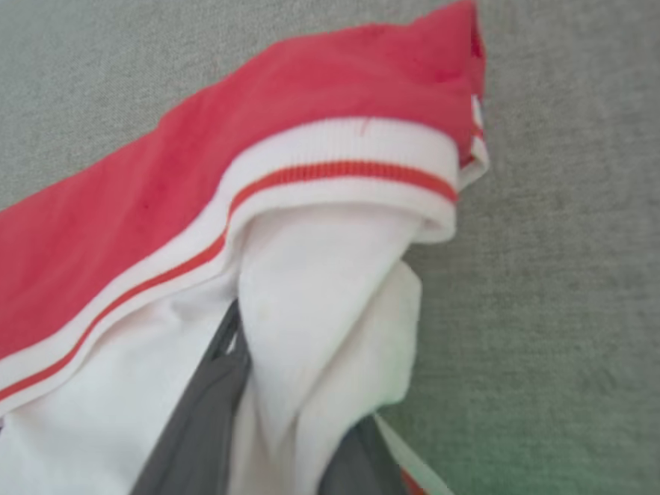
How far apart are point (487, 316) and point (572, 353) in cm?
1.8

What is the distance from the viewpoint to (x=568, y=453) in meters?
0.081

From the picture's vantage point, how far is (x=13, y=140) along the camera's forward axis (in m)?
0.171

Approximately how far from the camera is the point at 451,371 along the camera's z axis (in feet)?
0.295

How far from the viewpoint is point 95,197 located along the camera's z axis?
125 mm

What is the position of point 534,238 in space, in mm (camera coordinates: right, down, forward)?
(47, -2, 91)

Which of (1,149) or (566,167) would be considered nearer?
(566,167)

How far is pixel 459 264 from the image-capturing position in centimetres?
9.4

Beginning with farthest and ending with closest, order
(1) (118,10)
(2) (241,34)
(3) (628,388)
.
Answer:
(1) (118,10)
(2) (241,34)
(3) (628,388)

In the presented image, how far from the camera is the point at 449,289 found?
0.307 feet

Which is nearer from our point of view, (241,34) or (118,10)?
(241,34)

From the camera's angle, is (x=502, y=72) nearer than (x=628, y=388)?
No

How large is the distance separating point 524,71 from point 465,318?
2.54 inches

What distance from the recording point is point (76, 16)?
183 millimetres

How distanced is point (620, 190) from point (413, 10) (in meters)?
0.075

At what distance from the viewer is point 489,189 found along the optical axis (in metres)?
0.096

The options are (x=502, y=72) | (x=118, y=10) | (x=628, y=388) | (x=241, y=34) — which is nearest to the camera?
(x=628, y=388)

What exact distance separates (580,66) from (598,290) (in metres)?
0.055

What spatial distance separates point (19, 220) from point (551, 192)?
181 mm

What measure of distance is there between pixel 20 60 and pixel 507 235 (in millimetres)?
271

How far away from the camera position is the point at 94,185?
0.413ft

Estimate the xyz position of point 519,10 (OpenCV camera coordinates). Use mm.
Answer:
(50, -63, 104)

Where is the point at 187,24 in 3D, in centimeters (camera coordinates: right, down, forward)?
(-6.1, -9.6, 15.0)
